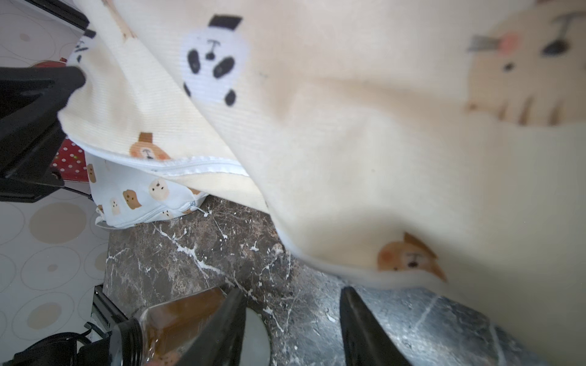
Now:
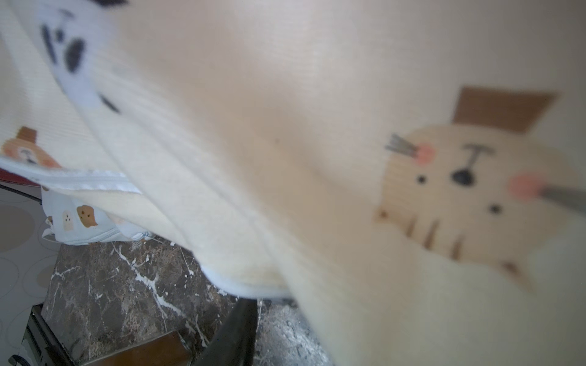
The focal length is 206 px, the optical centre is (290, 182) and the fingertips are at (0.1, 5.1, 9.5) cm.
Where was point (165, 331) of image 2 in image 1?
[208, 287]
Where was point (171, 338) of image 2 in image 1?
[214, 291]
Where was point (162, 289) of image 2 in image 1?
[201, 254]
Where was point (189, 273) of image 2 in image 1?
[223, 237]
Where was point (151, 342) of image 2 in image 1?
[197, 295]
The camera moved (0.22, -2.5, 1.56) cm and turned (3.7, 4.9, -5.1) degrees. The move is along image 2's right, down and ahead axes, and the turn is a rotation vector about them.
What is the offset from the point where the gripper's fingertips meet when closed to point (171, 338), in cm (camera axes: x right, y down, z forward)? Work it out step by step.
In image 1: (214, 291)
Lens distortion: small
Without the rotation = (214, 291) rotated by (-3.7, -4.9, 5.1) degrees = (179, 305)
Shift in y = 305 − 338 = -33 px
Pixels from centre = 305 − 182 = 123 px
Depth = (focal length × move down − pixels from centre × move ahead) ÷ shift = (206 × (-2.5) − 123 × 1.56) ÷ (-33) = (-515 − 191.88) ÷ (-33) = -706.88 ÷ (-33) = 21.4 cm
Right of the camera ≈ -12.4 cm
Down from the camera ≈ 15.2 cm
From the fingertips = (right, down, depth) − fingertips = (-12.4, 15.2, 21.4) − (0.1, 5.1, 9.5) = (-12.5, 10.1, 11.9) cm
Would the fingertips close on that exact spot? no
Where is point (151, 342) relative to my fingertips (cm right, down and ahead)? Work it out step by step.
In image 1: (197, 295)
Lens distortion: small
Without the rotation = (197, 295) rotated by (-3.7, -4.9, 5.1) degrees = (159, 308)
Shift in y = 308 − 342 = -34 px
Pixels from centre = 308 − 182 = 126 px
Depth = (focal length × move down − pixels from centre × move ahead) ÷ shift = (206 × (-2.5) − 126 × 1.56) ÷ (-34) = (-515 − 196.56) ÷ (-34) = -711.56 ÷ (-34) = 20.9 cm
Right of the camera ≈ -14.2 cm
Down from the camera ≈ 15.3 cm
From the fingertips = (right, down, depth) − fingertips = (-14.2, 15.3, 20.9) − (0.1, 5.1, 9.5) = (-14.3, 10.2, 11.4) cm
Would the fingertips close on that exact spot? no
